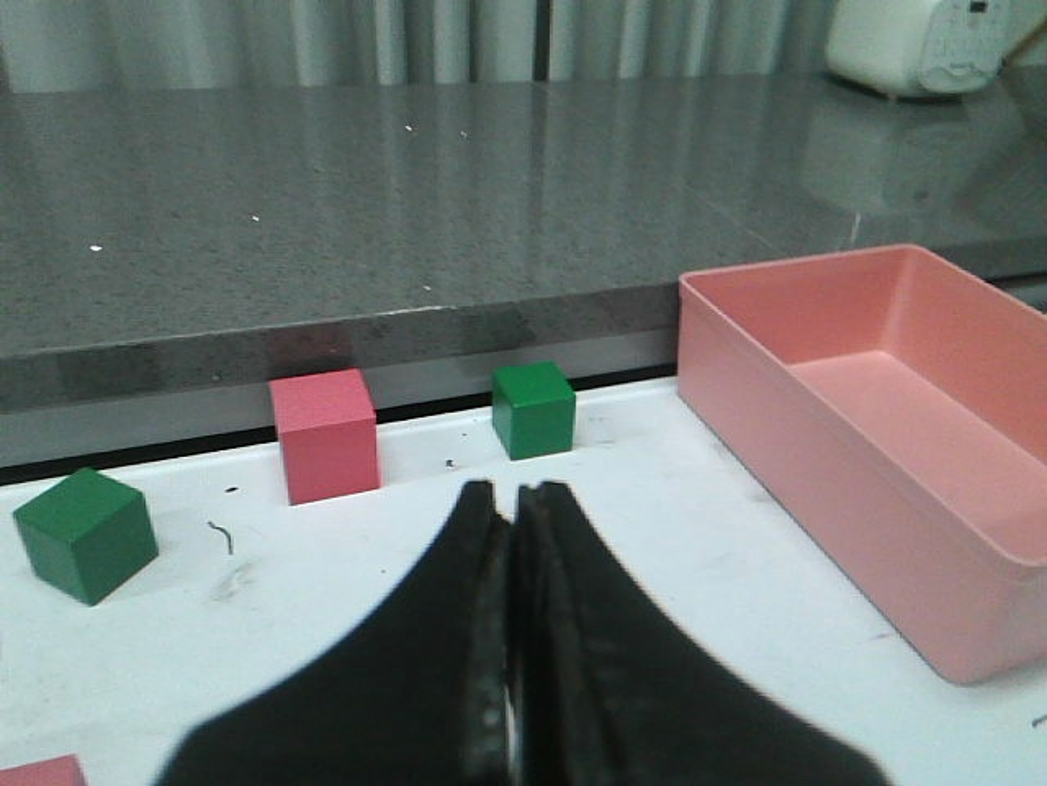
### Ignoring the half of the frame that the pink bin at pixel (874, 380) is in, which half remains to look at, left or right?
left

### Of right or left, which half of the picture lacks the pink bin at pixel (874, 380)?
left

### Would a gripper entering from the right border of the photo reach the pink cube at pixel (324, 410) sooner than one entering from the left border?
no

